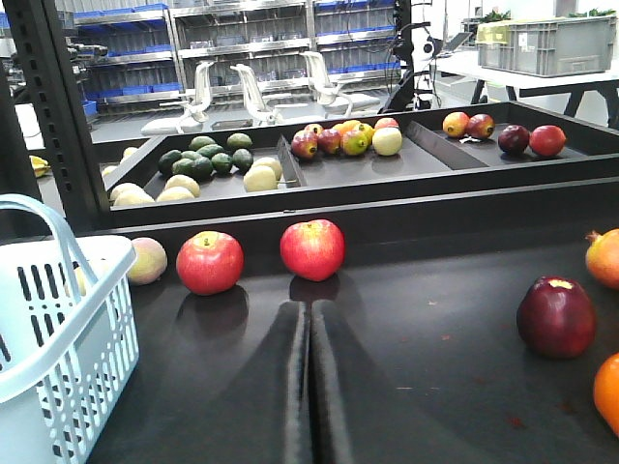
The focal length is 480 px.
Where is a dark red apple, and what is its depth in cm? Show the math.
Location: (555, 318)
Edge pixels: (556, 276), (556, 358)
Size in the image = 358 - 276 = 82 px
True size ~ 8.4 cm
Distance = focal length * true size / size in the image = 480 * 8.4 / 82 = 49.2 cm
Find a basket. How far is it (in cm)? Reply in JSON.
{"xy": [68, 342], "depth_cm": 38.5}
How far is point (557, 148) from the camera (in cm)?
116.8
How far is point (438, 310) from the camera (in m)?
0.628
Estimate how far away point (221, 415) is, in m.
0.070
